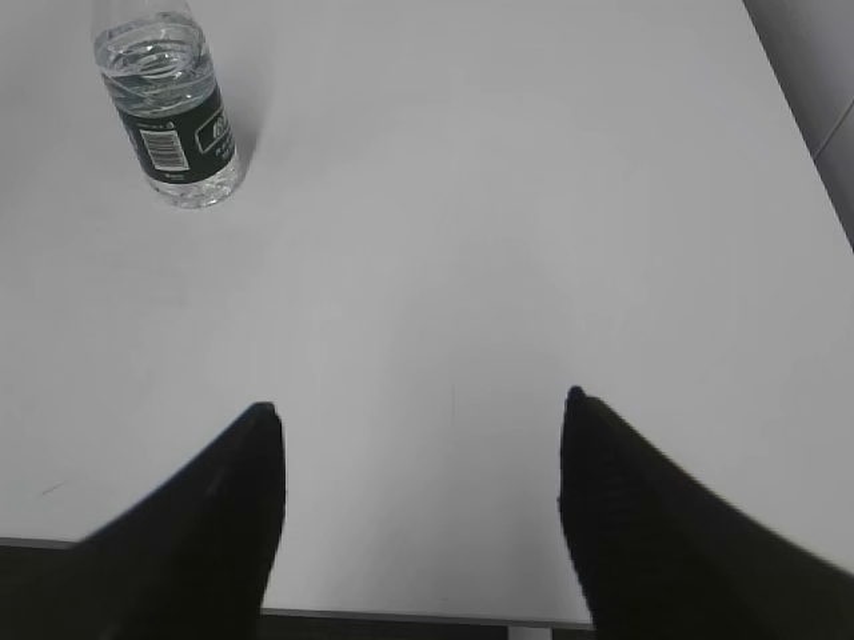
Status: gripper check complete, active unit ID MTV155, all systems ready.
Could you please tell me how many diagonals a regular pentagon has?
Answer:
A regular pentagon has five diagonals.
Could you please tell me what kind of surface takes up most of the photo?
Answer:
A smooth white tabletop
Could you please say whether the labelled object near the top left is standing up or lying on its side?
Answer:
Standing upright
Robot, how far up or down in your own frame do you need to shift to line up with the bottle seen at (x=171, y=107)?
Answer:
Up 1.6 cm.
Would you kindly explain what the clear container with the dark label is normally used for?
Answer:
It is normally used for holding drinking water.
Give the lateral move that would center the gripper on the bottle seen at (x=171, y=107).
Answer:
Left 13.6 cm.
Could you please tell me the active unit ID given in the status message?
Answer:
MTV155
